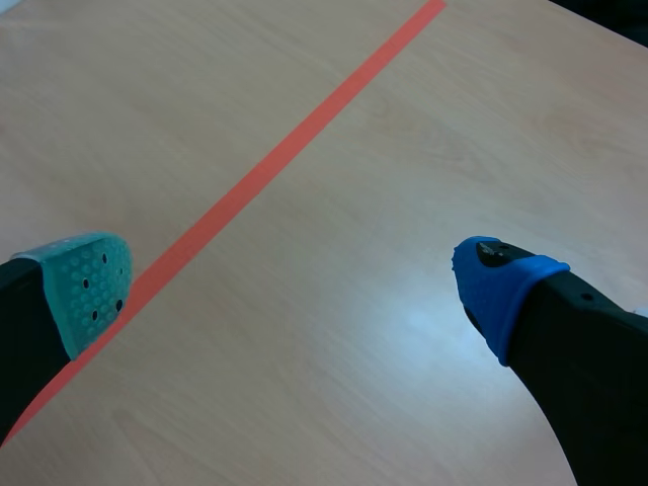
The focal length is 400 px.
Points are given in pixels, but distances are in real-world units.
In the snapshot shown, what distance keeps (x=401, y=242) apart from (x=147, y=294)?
20.2cm

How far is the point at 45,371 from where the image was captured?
0.10 meters

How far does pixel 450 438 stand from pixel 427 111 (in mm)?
290

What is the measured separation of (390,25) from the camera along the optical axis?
43.8 cm

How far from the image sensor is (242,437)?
0.855 feet

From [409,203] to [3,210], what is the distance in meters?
0.33

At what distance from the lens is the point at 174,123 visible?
14.18 inches

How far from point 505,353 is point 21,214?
364 millimetres

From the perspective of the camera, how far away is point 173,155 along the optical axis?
34.6 cm

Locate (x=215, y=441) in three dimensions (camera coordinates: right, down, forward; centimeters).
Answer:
(-7.6, 13.2, 25.9)

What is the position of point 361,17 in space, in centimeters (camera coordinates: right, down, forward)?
(3.5, -25.0, 44.0)

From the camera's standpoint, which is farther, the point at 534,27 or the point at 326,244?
the point at 534,27

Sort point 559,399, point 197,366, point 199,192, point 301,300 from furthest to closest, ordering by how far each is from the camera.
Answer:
1. point 199,192
2. point 301,300
3. point 197,366
4. point 559,399

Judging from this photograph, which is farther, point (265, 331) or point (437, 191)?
point (437, 191)

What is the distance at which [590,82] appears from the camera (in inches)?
16.83

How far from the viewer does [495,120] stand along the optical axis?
1.290 feet

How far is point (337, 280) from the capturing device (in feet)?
1.02

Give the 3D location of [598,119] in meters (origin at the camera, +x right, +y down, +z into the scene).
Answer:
(0.278, -0.126, 0.405)

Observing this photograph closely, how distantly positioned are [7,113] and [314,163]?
0.28 m

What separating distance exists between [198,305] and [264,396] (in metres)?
0.08

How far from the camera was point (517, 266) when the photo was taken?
8.7 cm

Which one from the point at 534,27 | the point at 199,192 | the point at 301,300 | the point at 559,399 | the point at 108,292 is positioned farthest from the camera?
the point at 534,27
